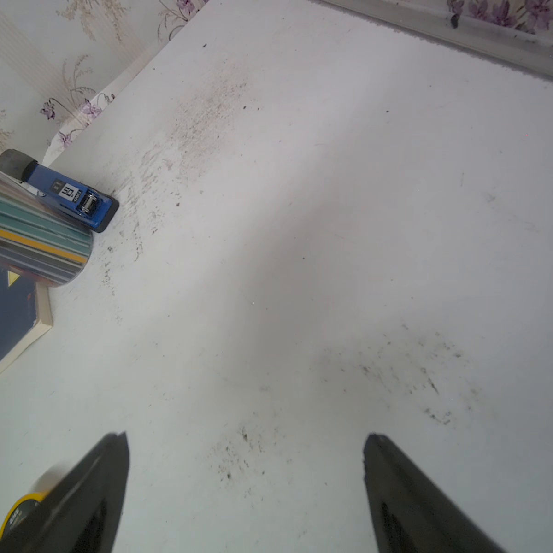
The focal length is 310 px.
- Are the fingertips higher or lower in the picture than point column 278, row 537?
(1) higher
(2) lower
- 1
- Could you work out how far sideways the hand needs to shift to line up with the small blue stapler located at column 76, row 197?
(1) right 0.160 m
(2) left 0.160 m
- 2
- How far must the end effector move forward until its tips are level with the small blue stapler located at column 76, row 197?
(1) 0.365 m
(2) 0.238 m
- 2
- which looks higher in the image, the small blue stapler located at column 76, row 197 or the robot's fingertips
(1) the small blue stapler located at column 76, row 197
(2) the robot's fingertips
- 1
